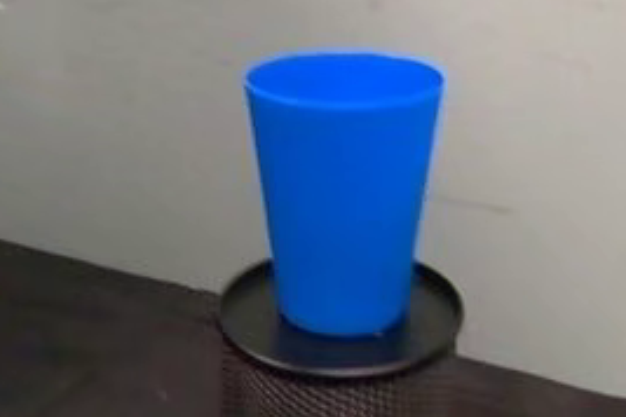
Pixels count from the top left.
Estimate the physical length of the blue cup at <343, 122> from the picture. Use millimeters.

94

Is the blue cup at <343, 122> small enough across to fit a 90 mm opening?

yes

